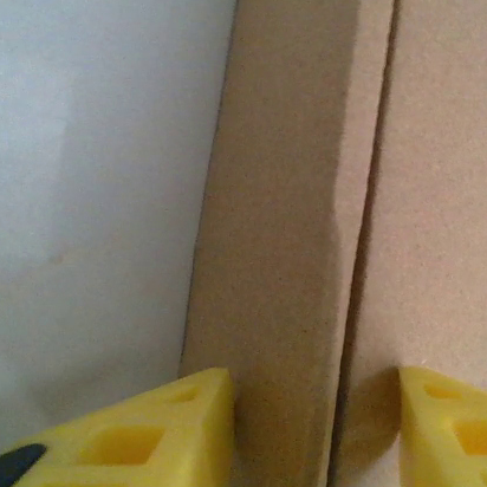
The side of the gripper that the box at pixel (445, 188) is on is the right.
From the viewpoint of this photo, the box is 3.9 in away.
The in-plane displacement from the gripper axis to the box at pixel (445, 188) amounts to 1.1 in right and 1.4 in up.
